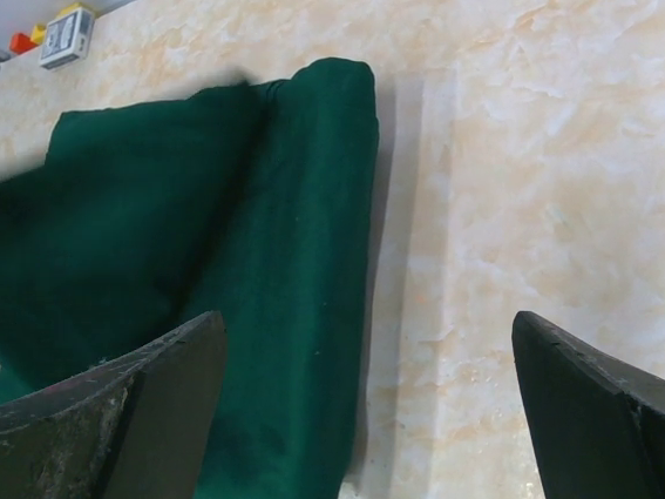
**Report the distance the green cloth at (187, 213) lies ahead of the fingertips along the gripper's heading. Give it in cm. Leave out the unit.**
17.1

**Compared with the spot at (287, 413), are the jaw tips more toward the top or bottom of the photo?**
top

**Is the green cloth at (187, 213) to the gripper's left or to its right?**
left

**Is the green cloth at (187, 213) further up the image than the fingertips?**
yes

